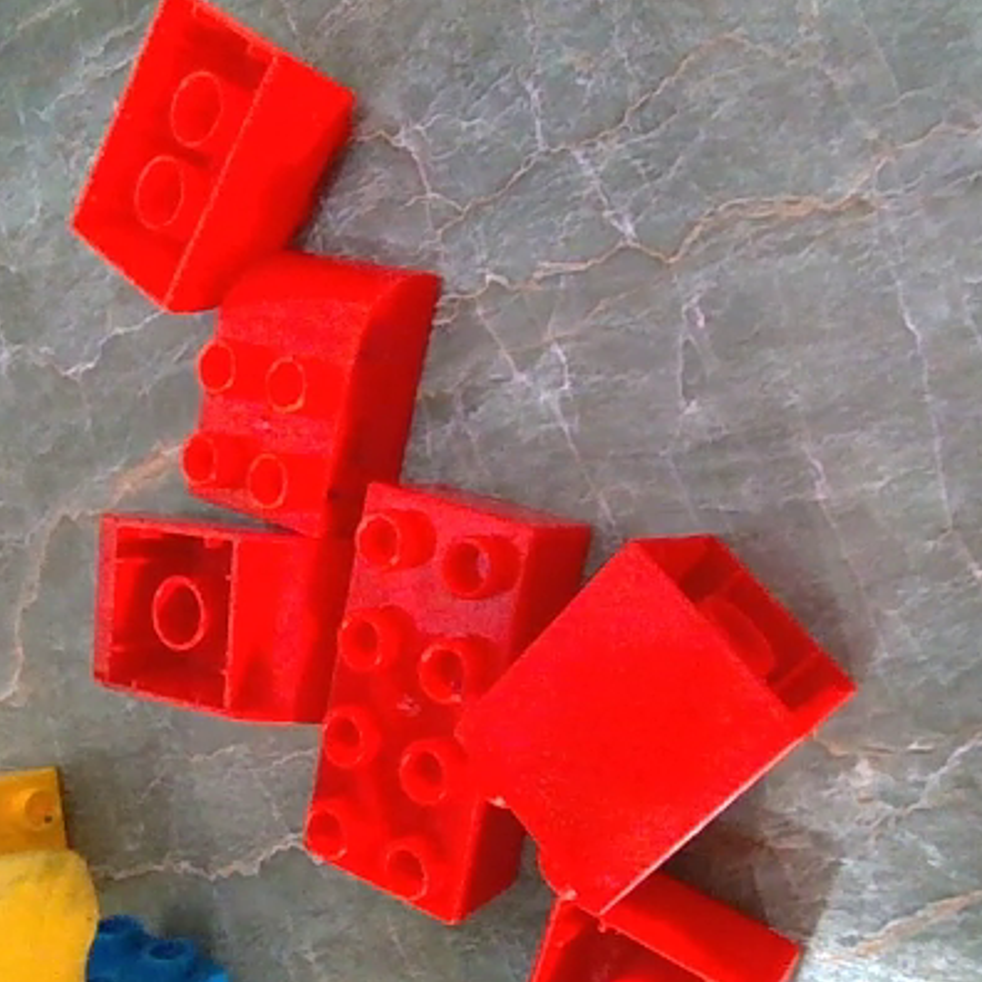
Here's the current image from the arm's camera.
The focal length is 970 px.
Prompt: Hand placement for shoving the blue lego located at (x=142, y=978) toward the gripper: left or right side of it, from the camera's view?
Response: Left

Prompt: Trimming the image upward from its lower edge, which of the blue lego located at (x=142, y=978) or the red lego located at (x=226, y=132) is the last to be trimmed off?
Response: The red lego

